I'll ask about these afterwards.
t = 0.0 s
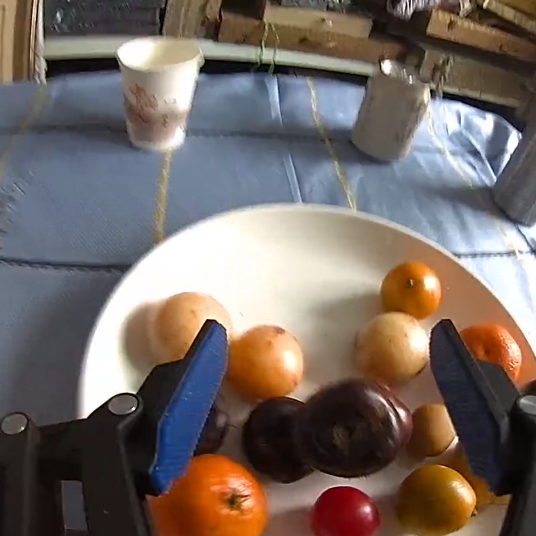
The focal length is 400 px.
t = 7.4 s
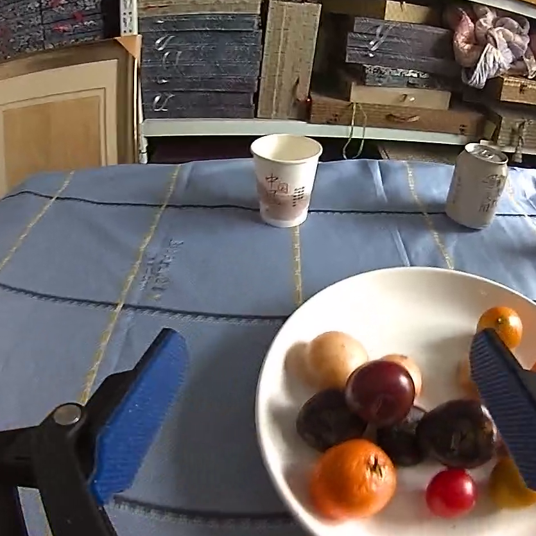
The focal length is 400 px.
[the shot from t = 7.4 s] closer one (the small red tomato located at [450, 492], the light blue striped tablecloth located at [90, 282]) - The small red tomato
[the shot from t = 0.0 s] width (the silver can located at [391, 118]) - 2.4 inches
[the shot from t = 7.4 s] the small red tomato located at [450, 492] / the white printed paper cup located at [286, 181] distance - 12.2 inches
